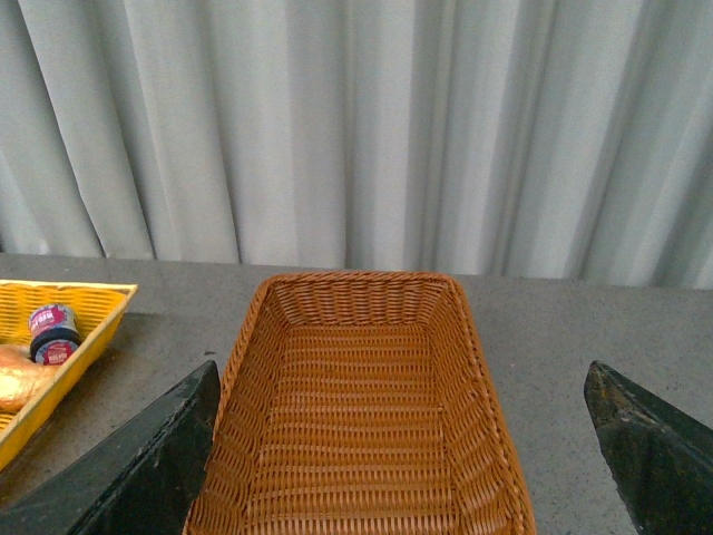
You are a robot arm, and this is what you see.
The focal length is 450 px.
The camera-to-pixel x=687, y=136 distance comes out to 55.4 centimeters.
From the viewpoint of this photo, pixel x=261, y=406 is 42.5 centimeters away.
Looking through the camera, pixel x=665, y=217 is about 61.2 centimeters away.
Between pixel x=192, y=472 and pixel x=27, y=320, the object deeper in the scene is pixel x=27, y=320.
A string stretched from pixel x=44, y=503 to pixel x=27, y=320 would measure 61.8 centimeters.
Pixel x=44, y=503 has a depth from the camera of 6.1 centimeters.
